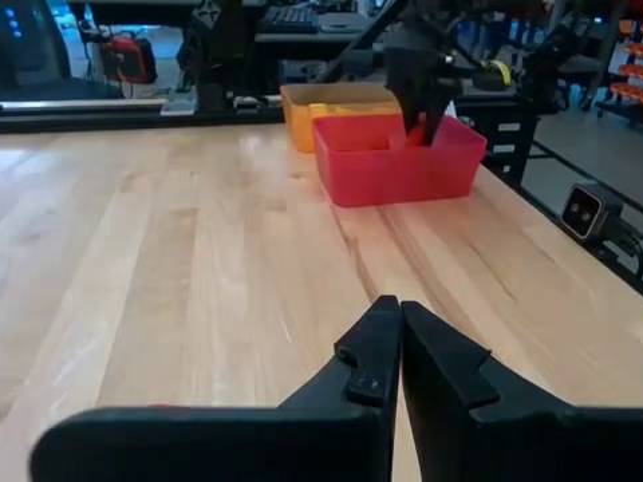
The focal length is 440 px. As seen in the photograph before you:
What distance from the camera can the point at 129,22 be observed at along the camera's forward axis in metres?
1.147

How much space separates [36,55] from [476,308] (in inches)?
103.96

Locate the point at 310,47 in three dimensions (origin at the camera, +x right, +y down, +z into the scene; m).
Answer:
(-0.027, -0.516, 1.166)

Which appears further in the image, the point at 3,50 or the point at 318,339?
the point at 3,50

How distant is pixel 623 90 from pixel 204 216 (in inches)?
163.62

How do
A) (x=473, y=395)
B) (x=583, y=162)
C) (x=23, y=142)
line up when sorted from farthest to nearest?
(x=583, y=162)
(x=23, y=142)
(x=473, y=395)

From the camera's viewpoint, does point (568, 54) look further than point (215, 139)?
Yes

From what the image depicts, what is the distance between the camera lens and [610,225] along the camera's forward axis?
38.7cm

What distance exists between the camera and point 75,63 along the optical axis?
2.474m

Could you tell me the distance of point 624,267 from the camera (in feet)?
1.248

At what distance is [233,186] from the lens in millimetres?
537

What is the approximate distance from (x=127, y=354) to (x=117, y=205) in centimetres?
24.0

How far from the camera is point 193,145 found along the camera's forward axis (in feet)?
2.146

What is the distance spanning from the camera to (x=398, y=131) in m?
0.551

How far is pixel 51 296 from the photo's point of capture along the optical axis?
1.195ft

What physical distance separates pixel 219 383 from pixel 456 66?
14.98 inches

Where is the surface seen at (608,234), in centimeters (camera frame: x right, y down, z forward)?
(27.5, -0.6, 38.8)

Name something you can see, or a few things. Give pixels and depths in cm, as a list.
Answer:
- red tray (395, 168): 46.3 cm
